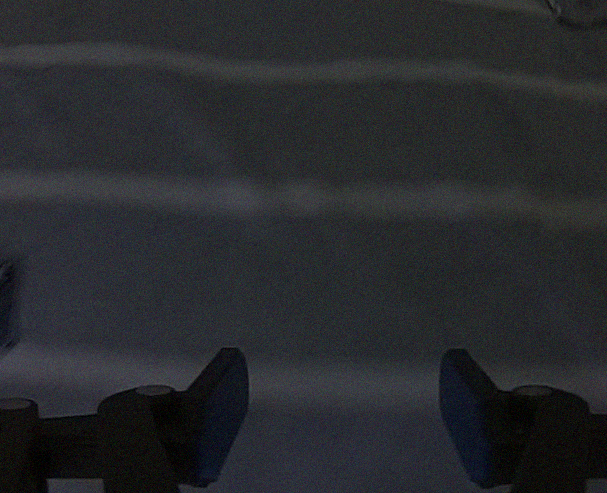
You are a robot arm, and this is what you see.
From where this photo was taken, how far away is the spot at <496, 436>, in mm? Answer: 98 mm
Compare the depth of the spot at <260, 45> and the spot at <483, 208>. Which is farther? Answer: the spot at <260, 45>
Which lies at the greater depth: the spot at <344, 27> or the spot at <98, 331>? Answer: the spot at <344, 27>
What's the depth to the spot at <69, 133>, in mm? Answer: 284 mm
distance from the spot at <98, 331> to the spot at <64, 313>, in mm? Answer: 17 mm
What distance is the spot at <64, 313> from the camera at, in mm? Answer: 249 mm
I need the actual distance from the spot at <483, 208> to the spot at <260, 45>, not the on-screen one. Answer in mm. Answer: 139 mm
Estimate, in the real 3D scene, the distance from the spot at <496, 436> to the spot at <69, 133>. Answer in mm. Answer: 248 mm
